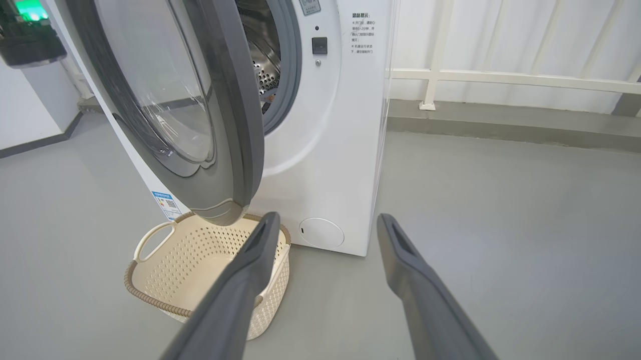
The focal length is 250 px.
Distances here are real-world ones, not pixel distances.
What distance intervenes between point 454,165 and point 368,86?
667 mm

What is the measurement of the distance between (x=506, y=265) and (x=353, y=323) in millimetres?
371

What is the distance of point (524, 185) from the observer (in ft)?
2.48

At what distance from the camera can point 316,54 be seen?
1.162ft

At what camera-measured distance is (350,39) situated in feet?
1.04

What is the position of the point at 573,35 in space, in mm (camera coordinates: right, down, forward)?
(932, -527, 843)

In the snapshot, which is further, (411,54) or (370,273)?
(411,54)

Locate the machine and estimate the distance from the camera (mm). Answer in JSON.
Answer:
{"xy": [328, 219], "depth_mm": 526}

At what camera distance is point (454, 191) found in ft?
2.48

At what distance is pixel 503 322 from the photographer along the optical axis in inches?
17.50

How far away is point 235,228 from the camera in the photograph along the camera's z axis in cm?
56.7

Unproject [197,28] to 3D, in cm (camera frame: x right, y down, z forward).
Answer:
(-8.2, -10.1, 16.3)

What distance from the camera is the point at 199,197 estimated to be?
31.1 cm

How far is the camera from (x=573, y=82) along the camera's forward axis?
0.90 metres

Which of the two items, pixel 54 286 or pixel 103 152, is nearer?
pixel 54 286

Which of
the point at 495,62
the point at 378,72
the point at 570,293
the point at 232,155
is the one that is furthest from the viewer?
the point at 495,62

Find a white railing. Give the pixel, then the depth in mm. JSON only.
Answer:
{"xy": [501, 78], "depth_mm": 958}

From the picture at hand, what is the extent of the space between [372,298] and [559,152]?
0.94 metres

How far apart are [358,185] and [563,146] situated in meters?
1.00
